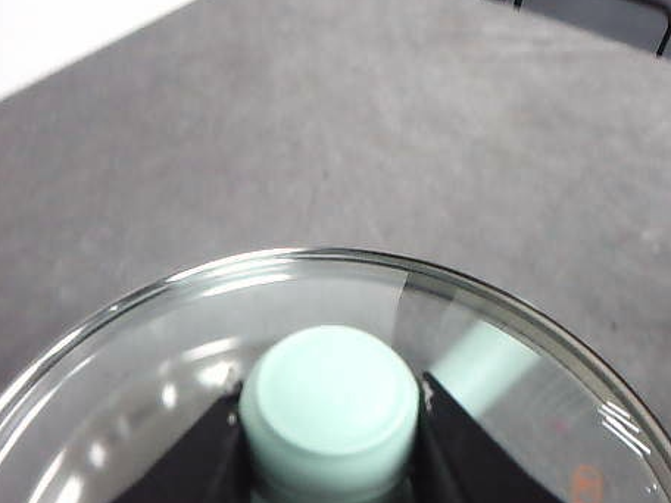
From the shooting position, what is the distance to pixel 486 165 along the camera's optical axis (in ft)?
1.842

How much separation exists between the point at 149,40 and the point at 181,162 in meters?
0.197

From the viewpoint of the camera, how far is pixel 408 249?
491 mm

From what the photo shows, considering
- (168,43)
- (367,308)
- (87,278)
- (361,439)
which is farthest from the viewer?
(168,43)

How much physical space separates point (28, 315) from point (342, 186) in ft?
0.807

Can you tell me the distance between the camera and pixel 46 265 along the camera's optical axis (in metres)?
0.461

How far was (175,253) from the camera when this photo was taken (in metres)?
0.475

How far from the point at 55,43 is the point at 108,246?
254 millimetres

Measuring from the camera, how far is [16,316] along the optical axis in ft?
1.408

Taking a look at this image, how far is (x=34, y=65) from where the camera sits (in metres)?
0.608

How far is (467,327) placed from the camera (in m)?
0.194

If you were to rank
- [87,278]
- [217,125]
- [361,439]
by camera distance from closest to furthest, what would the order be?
[361,439] < [87,278] < [217,125]

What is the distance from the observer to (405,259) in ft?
0.638

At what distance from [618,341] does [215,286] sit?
34.3cm

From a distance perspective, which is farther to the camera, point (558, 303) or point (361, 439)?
point (558, 303)

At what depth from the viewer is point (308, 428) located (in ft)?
0.334

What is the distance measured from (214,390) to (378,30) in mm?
598

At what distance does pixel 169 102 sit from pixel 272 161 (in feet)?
0.404

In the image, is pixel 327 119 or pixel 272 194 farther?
pixel 327 119

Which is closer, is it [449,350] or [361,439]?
[361,439]

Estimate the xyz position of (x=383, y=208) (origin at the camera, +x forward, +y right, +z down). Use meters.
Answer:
(0.521, 0.037, -0.034)

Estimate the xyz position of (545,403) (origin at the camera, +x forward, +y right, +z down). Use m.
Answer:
(0.181, 0.056, 0.041)

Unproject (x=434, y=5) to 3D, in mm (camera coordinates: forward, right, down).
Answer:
(751, 112, -278)
